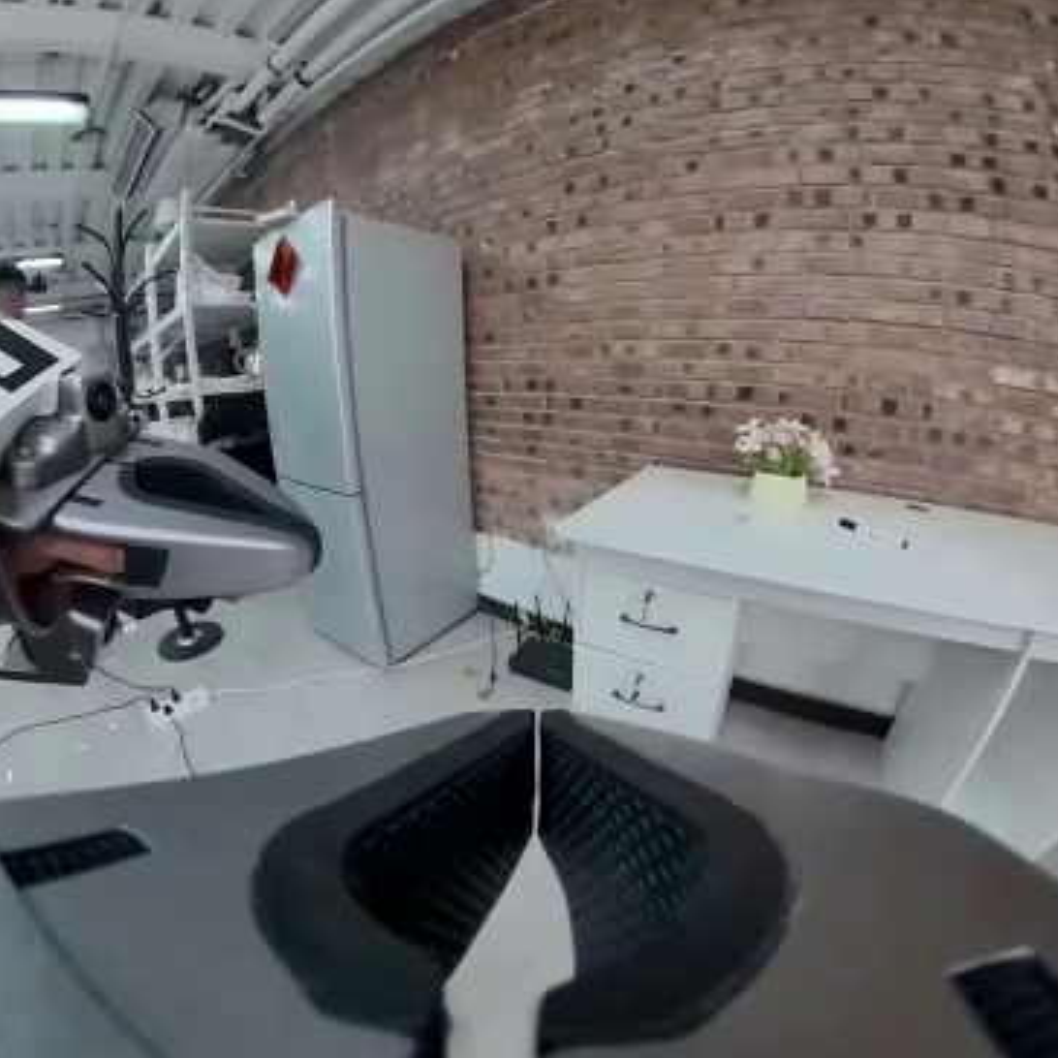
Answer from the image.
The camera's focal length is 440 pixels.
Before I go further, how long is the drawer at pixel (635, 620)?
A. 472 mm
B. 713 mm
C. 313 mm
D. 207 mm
C

